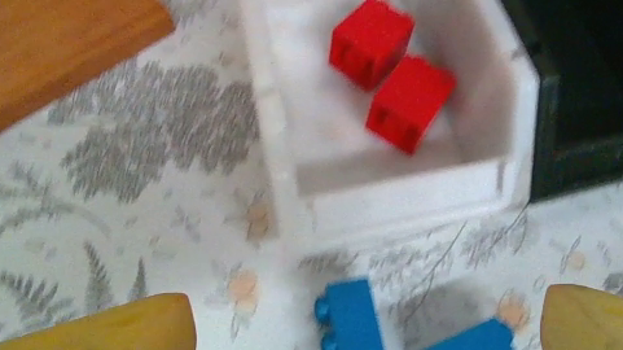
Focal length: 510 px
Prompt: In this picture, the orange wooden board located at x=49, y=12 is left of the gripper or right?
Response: Left

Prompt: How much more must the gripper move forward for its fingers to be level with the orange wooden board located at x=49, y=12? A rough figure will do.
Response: 21 cm

